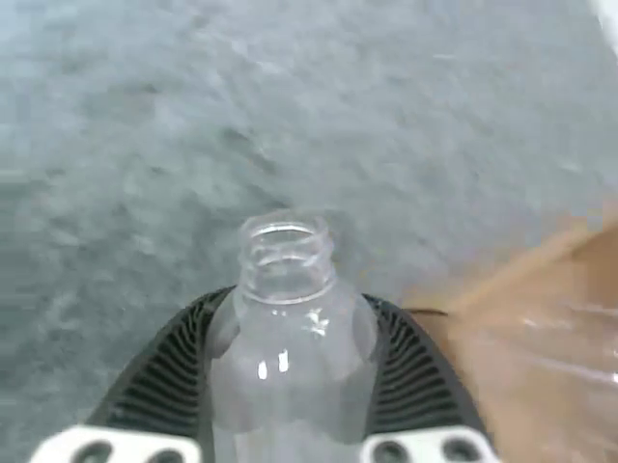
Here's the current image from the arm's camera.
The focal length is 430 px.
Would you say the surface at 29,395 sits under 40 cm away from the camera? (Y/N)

Y.

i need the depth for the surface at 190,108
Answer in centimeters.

23.0 cm.

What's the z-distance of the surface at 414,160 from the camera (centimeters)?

27.9 cm.

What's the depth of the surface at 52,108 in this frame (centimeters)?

20.6 cm.

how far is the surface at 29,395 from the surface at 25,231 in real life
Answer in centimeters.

7.0 cm.

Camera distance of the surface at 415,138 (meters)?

0.282 m.

